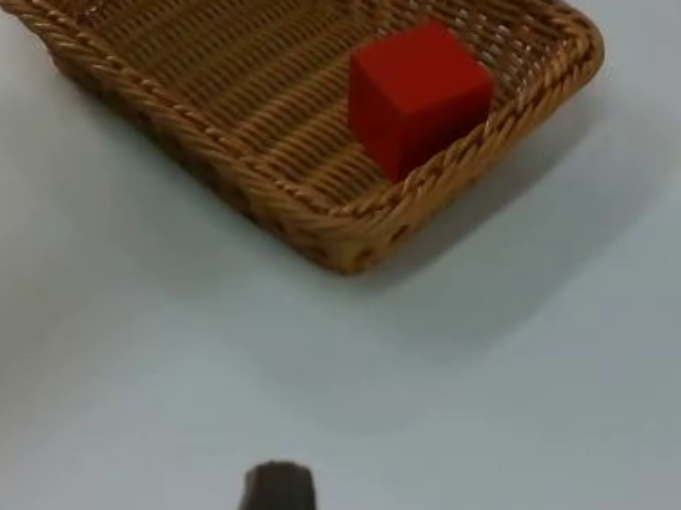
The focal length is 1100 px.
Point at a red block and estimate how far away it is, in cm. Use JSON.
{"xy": [418, 88], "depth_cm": 48.6}
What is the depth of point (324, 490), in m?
0.429
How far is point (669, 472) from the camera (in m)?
0.427
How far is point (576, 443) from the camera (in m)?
0.438
